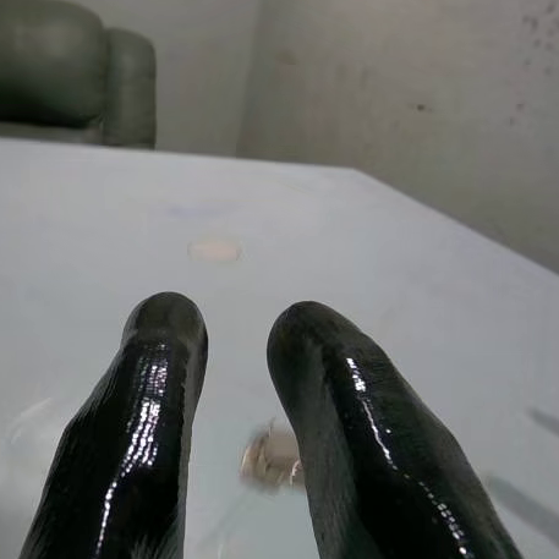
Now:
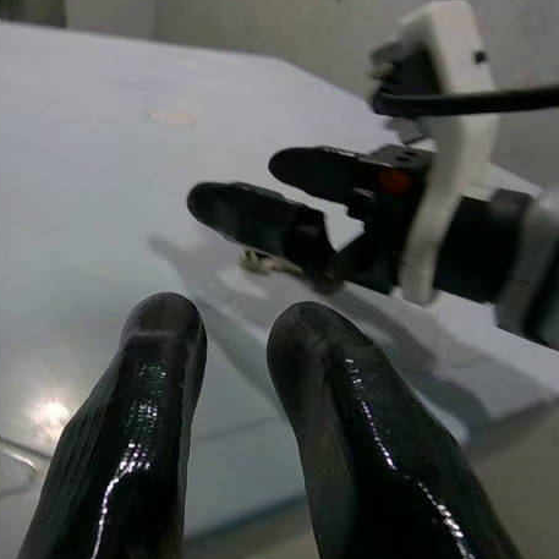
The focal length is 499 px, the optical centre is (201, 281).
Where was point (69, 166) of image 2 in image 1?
[116, 323]
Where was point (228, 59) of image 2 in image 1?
[304, 177]
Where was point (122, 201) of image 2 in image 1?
hidden
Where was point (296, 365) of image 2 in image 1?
on the gripper
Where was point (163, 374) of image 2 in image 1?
on the gripper
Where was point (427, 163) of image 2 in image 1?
moved
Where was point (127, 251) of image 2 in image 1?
hidden
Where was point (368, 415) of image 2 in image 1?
on the gripper
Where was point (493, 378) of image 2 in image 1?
out of view
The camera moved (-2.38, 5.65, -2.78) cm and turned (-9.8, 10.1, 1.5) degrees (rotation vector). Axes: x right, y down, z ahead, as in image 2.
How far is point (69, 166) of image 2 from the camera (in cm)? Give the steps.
Same point in image 1: (116, 323)
Lens distortion: small
With the camera's turn undone = (116, 323) rotated by (9.8, -10.1, -1.5) degrees = (22, 241)
Disparity in y = 241 − 166 = 75 px
Pixels from centre = 241 − 281 = -40 px
Depth = (focal length × move down − pixels from centre × move ahead) / disparity = (499 × 5.65 − (-40) × (-2.78)) / 75 = (2819.35 − 111.2) / 75 = 2708.15 / 75 = 36.1 cm
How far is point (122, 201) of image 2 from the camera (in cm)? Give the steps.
Same point in image 1: hidden, so can't triangulate
Estimated depth ≈ 33.3 cm
